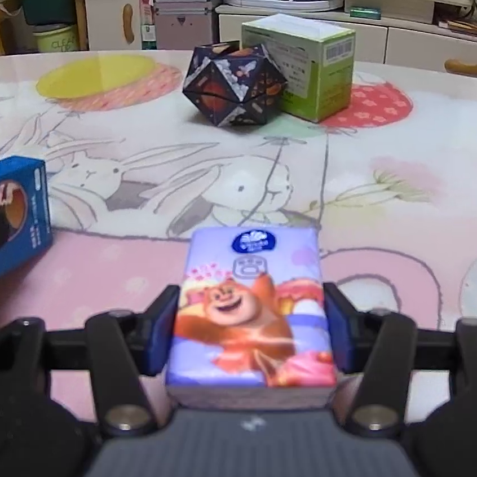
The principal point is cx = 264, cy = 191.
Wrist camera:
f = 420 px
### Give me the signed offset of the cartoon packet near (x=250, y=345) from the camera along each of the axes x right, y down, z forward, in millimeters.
(-1, 38, 101)

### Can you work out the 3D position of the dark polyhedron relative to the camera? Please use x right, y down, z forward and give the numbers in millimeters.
(-13, -75, 283)

